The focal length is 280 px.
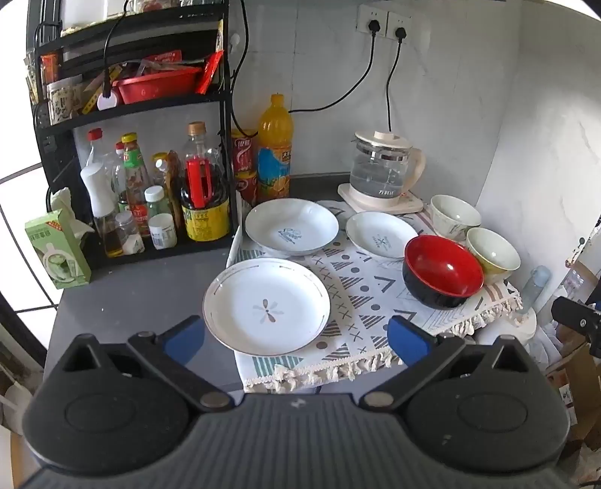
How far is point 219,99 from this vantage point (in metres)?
0.420

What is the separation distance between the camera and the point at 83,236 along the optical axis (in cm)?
51.7

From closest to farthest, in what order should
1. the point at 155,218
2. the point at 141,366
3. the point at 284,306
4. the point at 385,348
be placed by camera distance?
the point at 141,366 → the point at 385,348 → the point at 284,306 → the point at 155,218

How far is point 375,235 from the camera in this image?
639mm

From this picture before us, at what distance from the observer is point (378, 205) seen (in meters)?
0.693

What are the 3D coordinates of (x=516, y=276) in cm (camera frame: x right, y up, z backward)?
(99.4, -11.8, -97.4)

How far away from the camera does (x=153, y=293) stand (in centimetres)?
46.7

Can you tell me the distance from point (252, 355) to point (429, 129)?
2.858 ft

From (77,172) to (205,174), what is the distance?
1.236 ft

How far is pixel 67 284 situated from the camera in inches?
17.17

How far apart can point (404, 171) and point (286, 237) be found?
1.123ft

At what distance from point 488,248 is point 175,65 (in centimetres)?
80.9

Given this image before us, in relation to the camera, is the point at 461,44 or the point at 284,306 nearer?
the point at 284,306

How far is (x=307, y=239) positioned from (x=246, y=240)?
13.2cm

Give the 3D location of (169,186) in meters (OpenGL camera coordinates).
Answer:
(-0.254, 0.127, -0.507)

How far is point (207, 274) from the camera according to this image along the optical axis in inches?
20.44

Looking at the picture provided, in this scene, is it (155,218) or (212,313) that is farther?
(155,218)

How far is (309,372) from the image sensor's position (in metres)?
0.376

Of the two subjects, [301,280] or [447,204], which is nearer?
[301,280]

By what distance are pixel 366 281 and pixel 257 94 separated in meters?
0.492

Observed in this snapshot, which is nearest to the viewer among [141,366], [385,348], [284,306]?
[141,366]

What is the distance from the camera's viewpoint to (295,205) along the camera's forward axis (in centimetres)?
66.8

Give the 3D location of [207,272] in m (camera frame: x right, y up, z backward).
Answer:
(-0.173, -0.043, -0.521)
